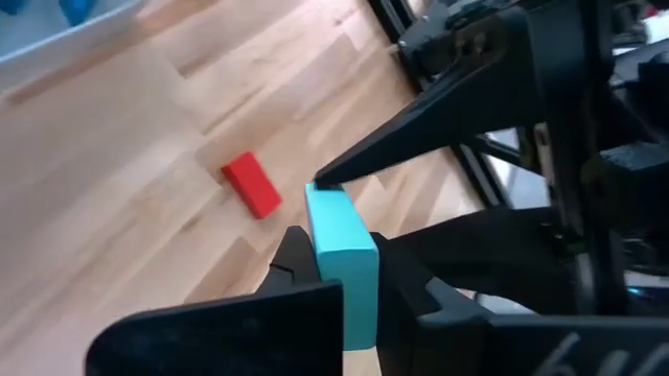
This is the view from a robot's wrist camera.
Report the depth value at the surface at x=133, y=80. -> Looks like 271 millimetres.
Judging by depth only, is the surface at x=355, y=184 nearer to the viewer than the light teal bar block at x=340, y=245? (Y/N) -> N
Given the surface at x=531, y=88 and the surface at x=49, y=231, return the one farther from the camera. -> I think the surface at x=49, y=231.
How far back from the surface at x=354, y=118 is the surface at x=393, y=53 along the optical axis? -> I'd say 79 millimetres.
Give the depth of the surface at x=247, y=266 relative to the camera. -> The camera is 316 millimetres from the surface at x=247, y=266.
